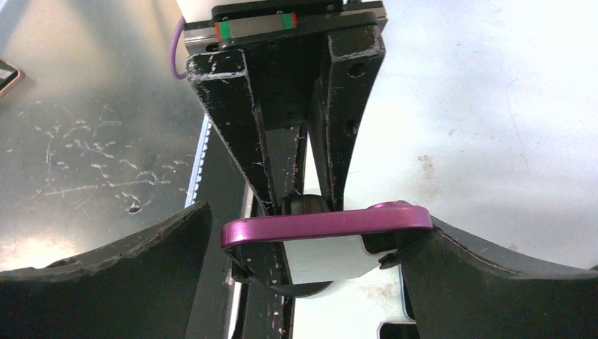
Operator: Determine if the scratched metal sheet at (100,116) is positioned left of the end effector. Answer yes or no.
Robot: yes
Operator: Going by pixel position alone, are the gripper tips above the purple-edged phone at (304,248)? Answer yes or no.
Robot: yes
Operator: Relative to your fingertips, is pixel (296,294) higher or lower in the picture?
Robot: lower
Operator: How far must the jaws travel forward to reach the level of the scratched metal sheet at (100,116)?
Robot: 23.0 cm
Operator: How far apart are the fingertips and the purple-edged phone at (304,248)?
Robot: 4.5 cm
